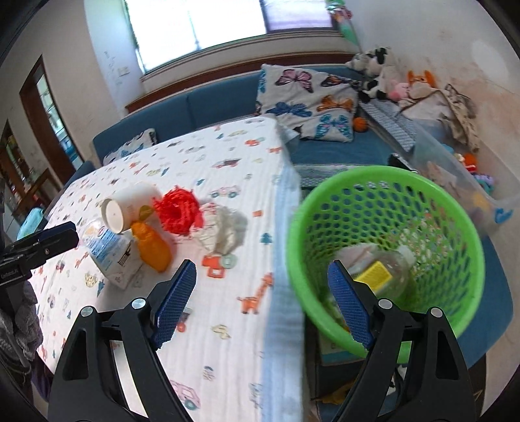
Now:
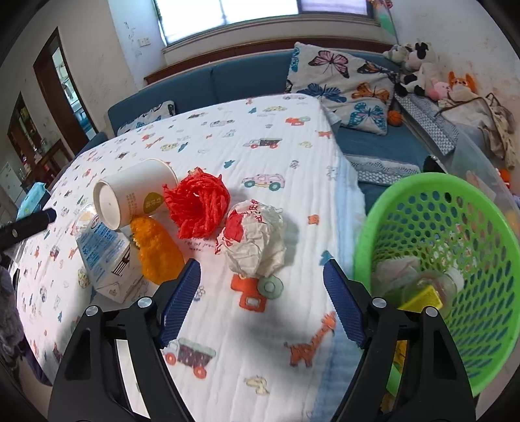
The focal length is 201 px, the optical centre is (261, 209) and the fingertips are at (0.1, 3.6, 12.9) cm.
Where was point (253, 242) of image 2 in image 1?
[211, 228]
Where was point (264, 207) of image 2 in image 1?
[219, 206]
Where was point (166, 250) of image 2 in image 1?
[157, 241]
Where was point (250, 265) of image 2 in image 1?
[210, 243]
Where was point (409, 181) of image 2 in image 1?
[340, 176]
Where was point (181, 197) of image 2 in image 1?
[165, 206]
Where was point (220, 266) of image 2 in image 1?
[194, 251]
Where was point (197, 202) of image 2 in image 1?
[176, 209]
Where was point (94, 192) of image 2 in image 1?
[100, 208]
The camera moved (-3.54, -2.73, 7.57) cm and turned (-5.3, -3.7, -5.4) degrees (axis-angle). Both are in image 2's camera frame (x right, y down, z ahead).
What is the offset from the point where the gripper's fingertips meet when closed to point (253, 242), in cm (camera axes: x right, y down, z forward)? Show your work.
Match in image 1: (211, 228)
Lens distortion: small
With the camera's turn undone = (211, 228) rotated by (5.3, 3.7, 5.4) degrees = (224, 205)
Parallax in y = 205 − 242 = -37 px
Pixels from centre = 205 − 209 = -4 px
Depth = (focal length × move down − pixels from centre × move ahead) / parallax = (201 × (-2.73) − (-4) × 7.57) / (-37) = (-548.73 − (-30.28)) / (-37) = -518.45 / (-37) = 14.0 cm
Right of the camera = (x − centre x) × depth / focal length = (253 − 261) × 14.0 / 201 = -0.6 cm
Down from the camera = (y − centre y) × depth / focal length = (242 − 209) × 14.0 / 201 = 2.3 cm
From the fingertips = (right, down, depth) − fingertips = (-0.6, 2.3, 14.0) − (0.1, 3.6, 12.9) = (-0.7, -1.3, 1.1) cm
Is that point where the fingertips would close? maybe
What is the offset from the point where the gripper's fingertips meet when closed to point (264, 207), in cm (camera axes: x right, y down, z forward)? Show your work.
Match in image 1: (219, 206)
Lens distortion: small
With the camera's turn undone = (219, 206) rotated by (5.3, 3.7, 5.4) degrees = (233, 184)
Parallax in x = 233 − 264 = -31 px
Pixels from centre = 233 − 261 = -28 px
Depth = (focal length × move right − pixels from centre × move ahead) / parallax = (201 × (-3.54) − (-28) × 7.57) / (-31) = (-711.54 − (-211.96)) / (-31) = -499.58 / (-31) = 16.1 cm
Right of the camera = (x − centre x) × depth / focal length = (264 − 261) × 16.1 / 201 = 0.2 cm
Down from the camera = (y − centre y) × depth / focal length = (207 − 209) × 16.1 / 201 = -0.2 cm
From the fingertips = (right, down, depth) − fingertips = (0.2, -0.2, 16.1) − (0.1, 3.6, 12.9) = (0.1, -3.8, 3.2) cm
Is that point where the fingertips would close? no
